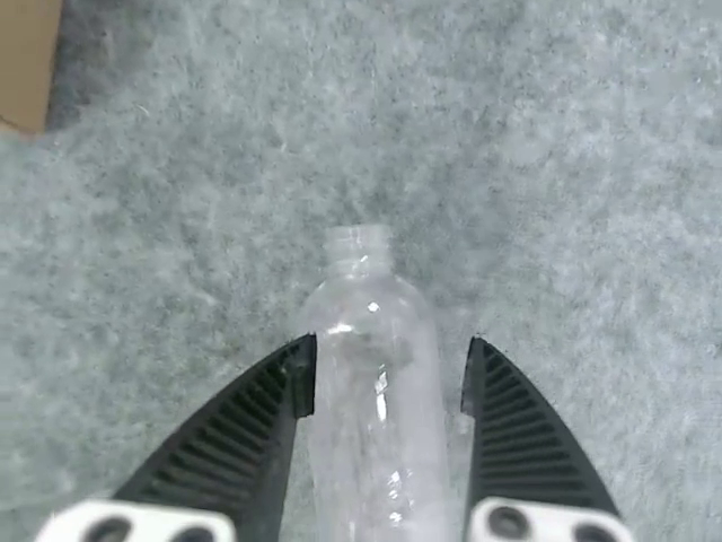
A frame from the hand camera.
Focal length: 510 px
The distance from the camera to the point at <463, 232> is 18.2 cm.
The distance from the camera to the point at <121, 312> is 15.1 cm.
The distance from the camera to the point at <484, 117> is 18.1 cm.
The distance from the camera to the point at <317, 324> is 16.9 cm.
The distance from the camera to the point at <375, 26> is 16.6 cm.
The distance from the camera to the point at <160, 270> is 15.3 cm.
